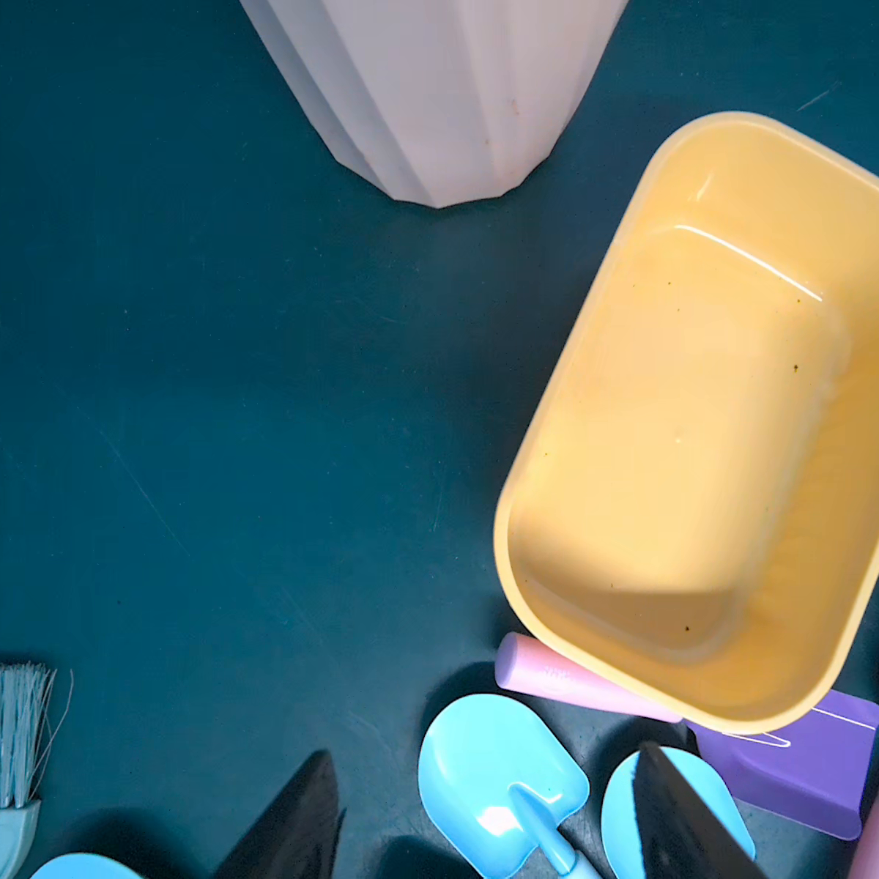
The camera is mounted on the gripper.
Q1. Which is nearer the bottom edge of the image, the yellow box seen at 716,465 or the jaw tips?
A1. the jaw tips

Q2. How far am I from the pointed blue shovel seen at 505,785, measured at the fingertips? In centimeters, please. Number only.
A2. 18.4

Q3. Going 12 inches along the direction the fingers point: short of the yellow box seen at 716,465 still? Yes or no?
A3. no

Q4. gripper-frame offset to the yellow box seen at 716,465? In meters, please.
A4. right by 0.128, down by 0.038 and forward by 0.182

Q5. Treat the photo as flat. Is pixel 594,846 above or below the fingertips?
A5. below

